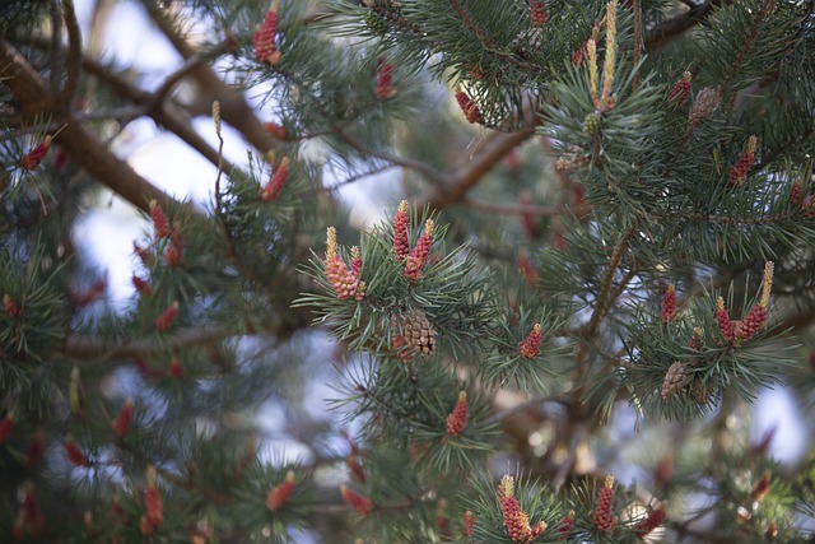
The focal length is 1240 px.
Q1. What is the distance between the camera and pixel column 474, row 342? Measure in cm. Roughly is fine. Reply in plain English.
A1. Close to 95 cm.

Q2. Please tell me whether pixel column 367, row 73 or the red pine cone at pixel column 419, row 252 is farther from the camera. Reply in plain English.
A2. Pixel column 367, row 73 is further.

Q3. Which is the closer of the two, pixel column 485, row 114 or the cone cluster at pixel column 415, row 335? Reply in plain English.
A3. Closer: the cone cluster at pixel column 415, row 335

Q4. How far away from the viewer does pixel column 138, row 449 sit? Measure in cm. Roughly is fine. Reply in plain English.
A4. It's roughly 122 cm from the lens.

